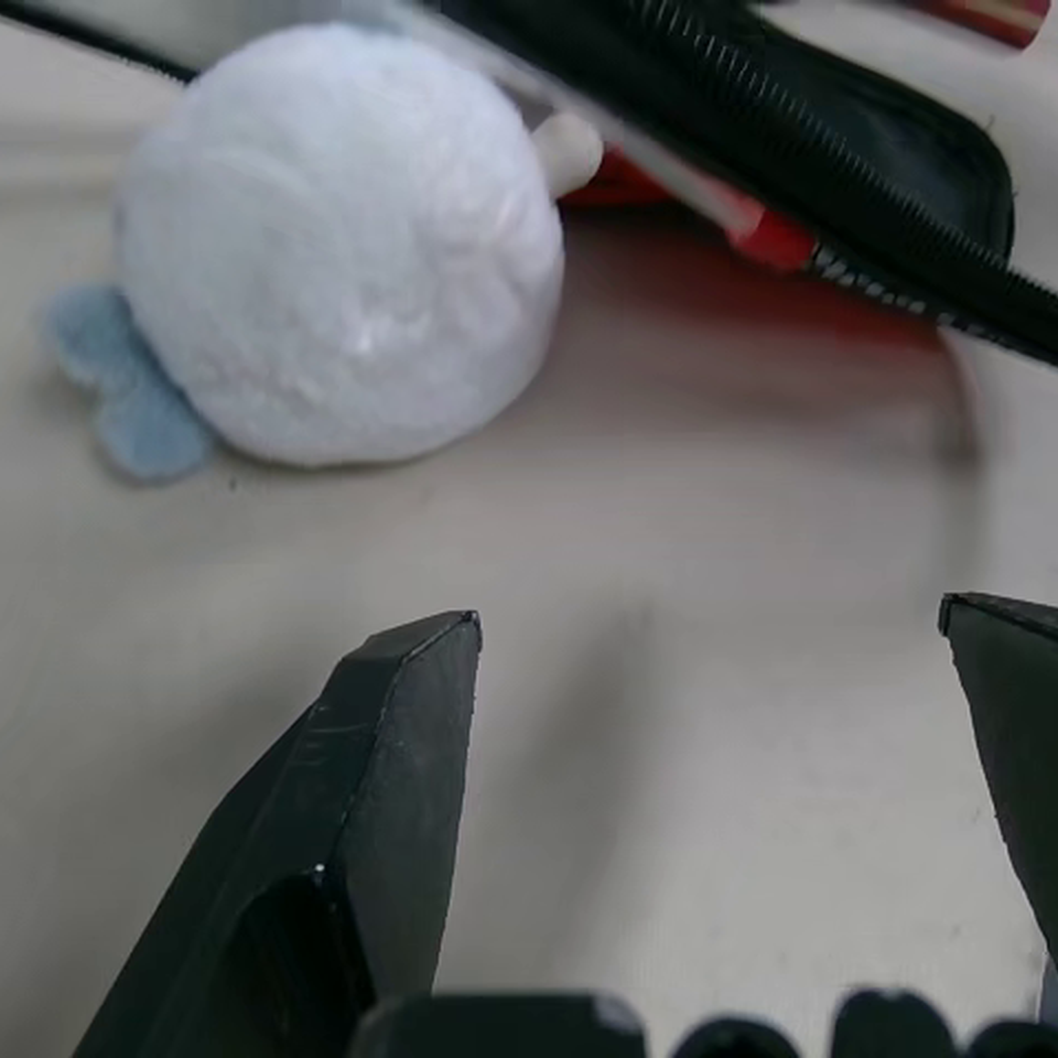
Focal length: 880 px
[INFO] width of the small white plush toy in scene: 7.6 centimeters
